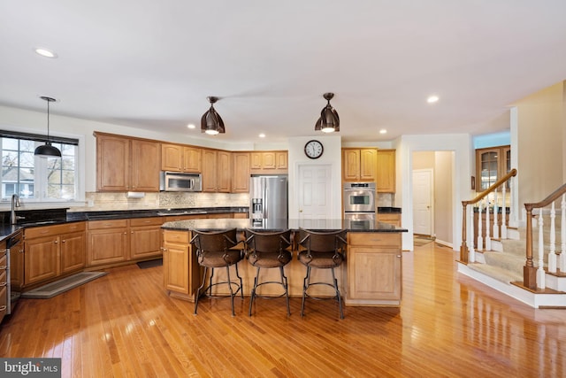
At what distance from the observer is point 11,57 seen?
2.43 m

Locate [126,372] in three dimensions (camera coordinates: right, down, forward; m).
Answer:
(-1.10, 1.29, 1.80)

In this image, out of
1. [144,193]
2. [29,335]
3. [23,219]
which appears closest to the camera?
[29,335]

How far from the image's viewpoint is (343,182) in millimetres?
5871

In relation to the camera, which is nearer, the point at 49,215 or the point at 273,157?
the point at 49,215

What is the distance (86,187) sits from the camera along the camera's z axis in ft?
14.8

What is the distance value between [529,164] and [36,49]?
21.0 ft

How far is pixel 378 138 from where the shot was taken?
6000 millimetres

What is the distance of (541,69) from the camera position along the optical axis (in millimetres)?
2672

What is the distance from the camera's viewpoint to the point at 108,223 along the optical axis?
4.30m

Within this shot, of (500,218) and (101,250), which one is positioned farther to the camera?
(500,218)

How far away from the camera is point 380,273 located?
2.74 metres

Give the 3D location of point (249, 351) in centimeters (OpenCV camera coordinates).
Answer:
(-26, 130, 203)

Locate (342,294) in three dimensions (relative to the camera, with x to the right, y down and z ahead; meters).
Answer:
(0.70, 1.23, 2.99)

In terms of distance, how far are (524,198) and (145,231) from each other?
6452mm

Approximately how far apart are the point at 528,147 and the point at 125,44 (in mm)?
5573

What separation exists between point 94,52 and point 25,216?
297cm

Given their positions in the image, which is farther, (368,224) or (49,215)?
(49,215)

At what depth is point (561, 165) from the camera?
4031mm

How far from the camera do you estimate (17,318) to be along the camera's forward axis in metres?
2.57

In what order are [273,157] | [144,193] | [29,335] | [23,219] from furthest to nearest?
[273,157] > [144,193] > [23,219] > [29,335]

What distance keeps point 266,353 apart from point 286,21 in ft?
8.37

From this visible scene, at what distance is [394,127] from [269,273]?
3.82 meters
